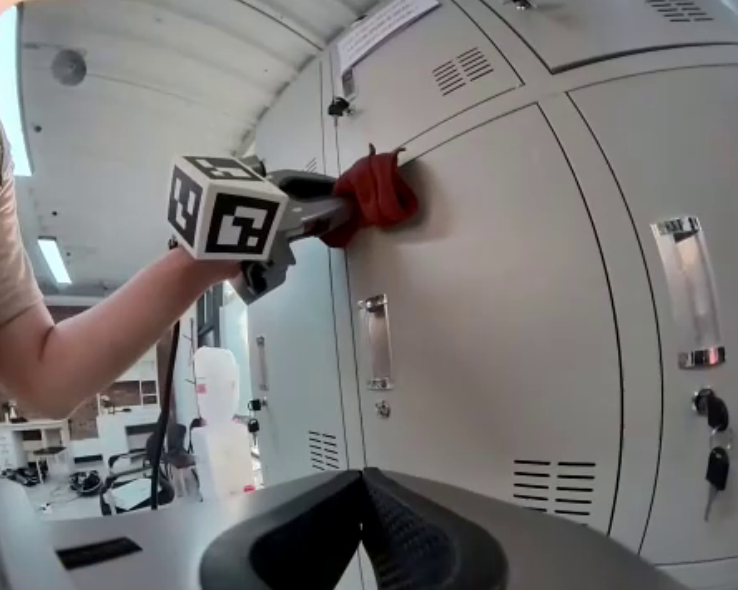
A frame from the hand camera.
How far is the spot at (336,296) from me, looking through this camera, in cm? Roughly 33.3 centimetres.
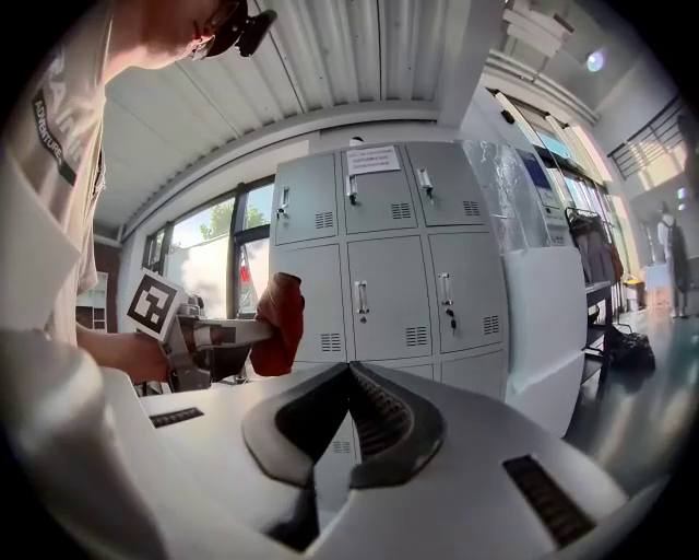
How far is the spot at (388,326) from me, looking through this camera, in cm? Roughly 52.9 centimetres.
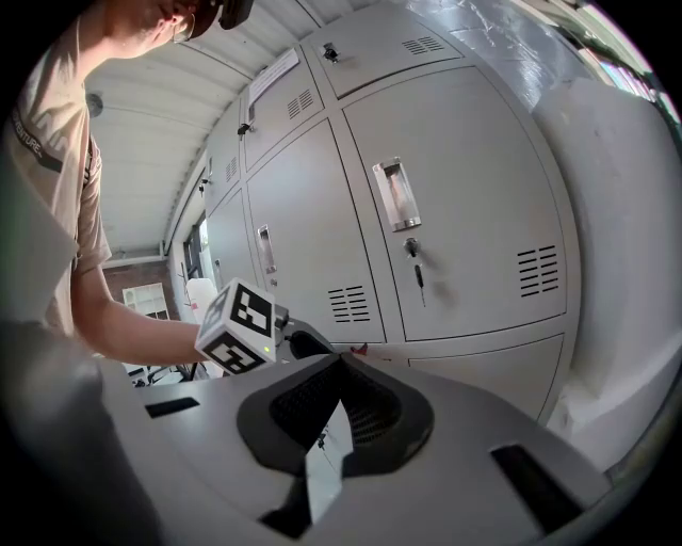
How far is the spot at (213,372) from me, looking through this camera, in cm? Roughly 113.4 centimetres.
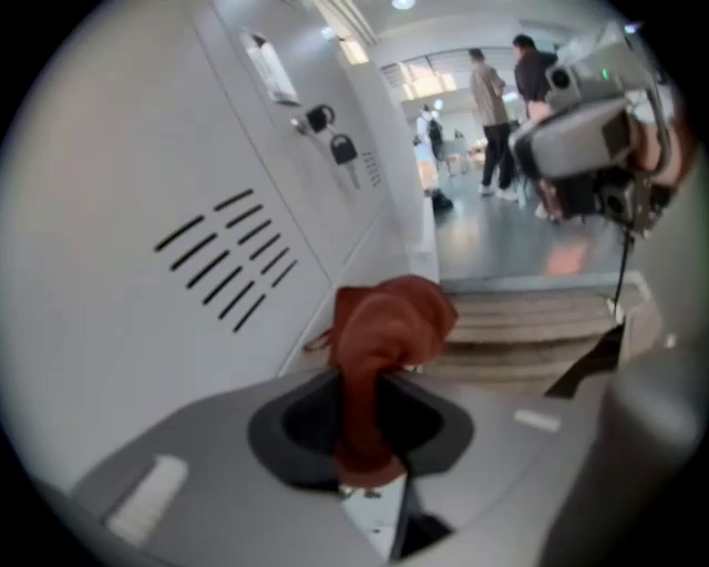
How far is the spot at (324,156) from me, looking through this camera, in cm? Roughly 15.0 centimetres.
